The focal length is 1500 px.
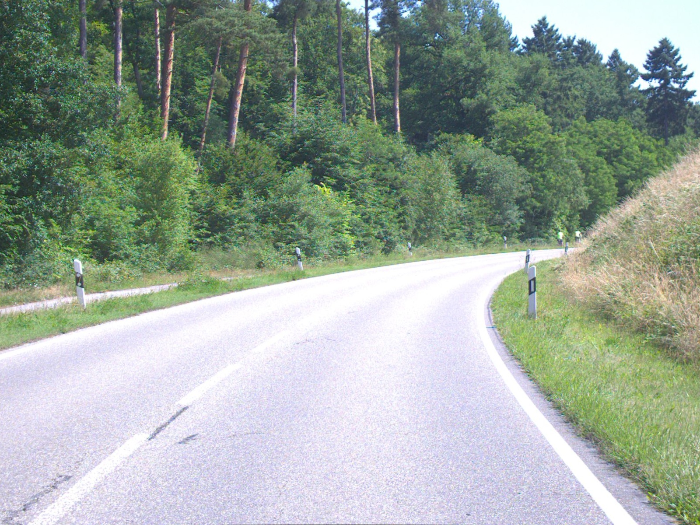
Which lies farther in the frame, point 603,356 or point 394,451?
point 603,356

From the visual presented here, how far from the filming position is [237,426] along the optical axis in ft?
38.2

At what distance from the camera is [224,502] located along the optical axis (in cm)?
840

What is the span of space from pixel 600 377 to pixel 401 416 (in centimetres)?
277

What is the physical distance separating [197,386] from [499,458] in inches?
194

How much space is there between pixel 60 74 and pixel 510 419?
1303 inches

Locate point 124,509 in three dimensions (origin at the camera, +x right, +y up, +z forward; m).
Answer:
(-1.24, -1.35, 8.23)

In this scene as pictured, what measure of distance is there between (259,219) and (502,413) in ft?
210

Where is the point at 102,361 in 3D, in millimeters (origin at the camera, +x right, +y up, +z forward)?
(-2776, -1103, 16758)

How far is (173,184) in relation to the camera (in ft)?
201

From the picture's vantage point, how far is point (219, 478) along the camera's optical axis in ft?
30.3

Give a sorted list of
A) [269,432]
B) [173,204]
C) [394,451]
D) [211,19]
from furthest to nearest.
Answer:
[211,19] → [173,204] → [269,432] → [394,451]

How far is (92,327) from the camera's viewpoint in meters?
22.7

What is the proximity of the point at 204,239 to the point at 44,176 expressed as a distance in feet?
94.2

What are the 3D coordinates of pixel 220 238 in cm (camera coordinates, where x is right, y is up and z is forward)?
(-655, 122, 7579)

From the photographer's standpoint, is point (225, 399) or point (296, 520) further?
point (225, 399)

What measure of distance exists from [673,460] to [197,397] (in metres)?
5.37

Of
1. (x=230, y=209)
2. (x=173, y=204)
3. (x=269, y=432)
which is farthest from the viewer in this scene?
(x=230, y=209)

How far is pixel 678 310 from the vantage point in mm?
19242

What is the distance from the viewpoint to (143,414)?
40.5 ft

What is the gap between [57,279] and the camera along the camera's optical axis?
4327 centimetres

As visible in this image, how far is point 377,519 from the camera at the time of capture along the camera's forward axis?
7.93 meters

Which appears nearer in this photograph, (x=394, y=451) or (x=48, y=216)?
(x=394, y=451)
